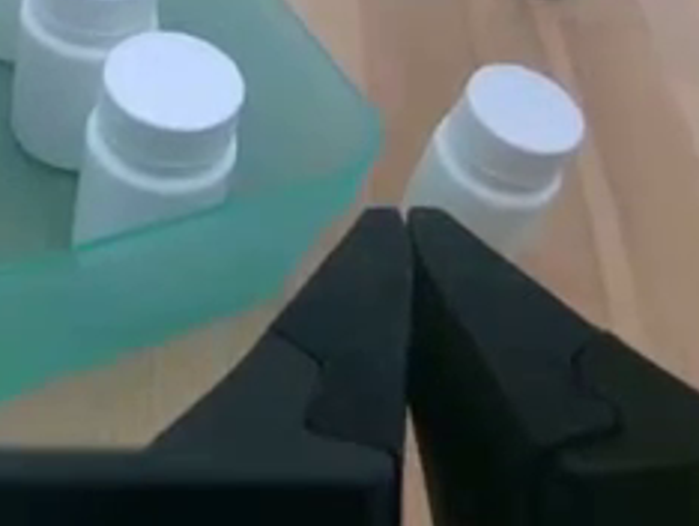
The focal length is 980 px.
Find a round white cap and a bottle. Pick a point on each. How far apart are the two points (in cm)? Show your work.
Round white cap: at (171, 76), depth ≈ 24.9 cm
Bottle: at (159, 135), depth ≈ 23.9 cm
Difference in the image plane ≈ 1.5 cm
Depth difference = 24.9 − 23.9 = 1.0 cm
Straight-line distance = √(difference in the image plane² + depth difference²) = √(1.5² + 1.0²) = 1.8 cm
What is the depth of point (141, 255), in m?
0.228
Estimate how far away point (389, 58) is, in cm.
39.5
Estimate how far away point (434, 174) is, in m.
0.291
